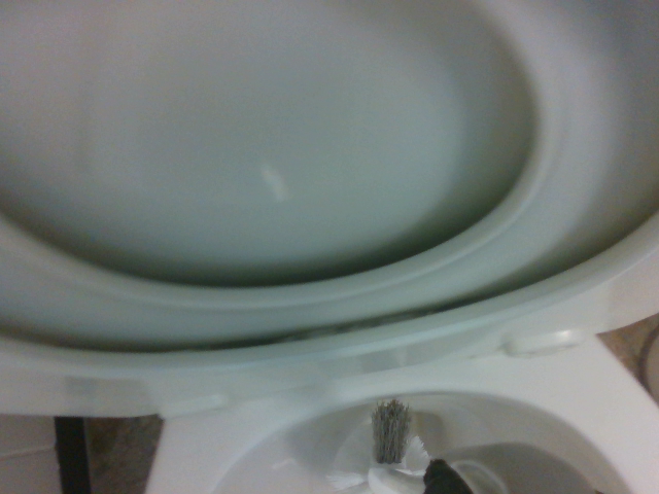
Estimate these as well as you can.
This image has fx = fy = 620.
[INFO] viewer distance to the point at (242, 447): 37.2 cm
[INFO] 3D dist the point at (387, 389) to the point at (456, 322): 11.8 cm
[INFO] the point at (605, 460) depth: 35.3 cm
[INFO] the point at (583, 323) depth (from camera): 29.3 cm
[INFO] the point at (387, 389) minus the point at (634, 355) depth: -32.7 cm
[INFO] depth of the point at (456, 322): 25.9 cm
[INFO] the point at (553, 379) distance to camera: 35.8 cm
